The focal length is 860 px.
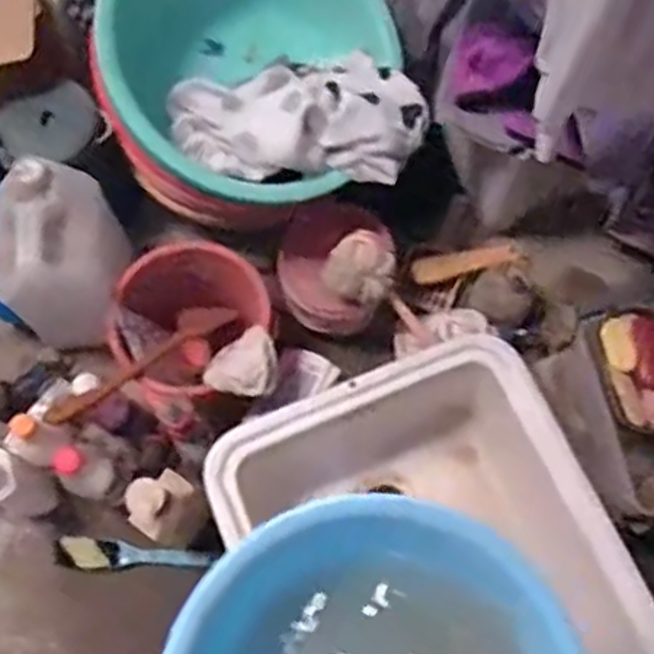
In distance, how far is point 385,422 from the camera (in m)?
1.127

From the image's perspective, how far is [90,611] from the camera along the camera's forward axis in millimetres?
1171

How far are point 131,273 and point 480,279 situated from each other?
0.491m

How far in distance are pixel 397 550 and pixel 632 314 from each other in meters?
0.576

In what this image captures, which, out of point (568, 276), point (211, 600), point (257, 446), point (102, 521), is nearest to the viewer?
point (211, 600)

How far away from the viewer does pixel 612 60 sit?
71.7 cm

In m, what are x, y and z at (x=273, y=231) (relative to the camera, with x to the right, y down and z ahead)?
(-0.076, -0.134, 1.237)

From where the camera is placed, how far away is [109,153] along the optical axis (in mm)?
1215

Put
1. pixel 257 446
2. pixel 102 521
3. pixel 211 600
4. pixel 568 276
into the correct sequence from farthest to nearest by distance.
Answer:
pixel 568 276 → pixel 102 521 → pixel 257 446 → pixel 211 600

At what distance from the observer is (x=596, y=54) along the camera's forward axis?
0.694 m

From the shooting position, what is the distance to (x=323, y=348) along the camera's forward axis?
1.222 m

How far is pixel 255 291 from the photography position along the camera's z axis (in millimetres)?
1212

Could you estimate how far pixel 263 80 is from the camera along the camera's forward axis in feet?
3.613

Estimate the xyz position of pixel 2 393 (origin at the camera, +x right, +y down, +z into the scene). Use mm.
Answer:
(-465, 95, 1232)

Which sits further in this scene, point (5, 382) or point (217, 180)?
point (5, 382)

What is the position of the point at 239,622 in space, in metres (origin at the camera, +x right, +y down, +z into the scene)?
(-0.055, 0.184, 0.526)

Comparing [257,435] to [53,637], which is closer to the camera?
[257,435]

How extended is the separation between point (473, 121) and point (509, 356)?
0.314 m

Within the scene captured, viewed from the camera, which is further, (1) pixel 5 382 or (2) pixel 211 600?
(1) pixel 5 382

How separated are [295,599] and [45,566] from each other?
77.2 cm

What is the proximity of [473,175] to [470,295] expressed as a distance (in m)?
0.188

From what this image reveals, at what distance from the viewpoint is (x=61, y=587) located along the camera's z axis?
1.180 m

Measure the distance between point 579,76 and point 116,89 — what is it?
53.8 centimetres
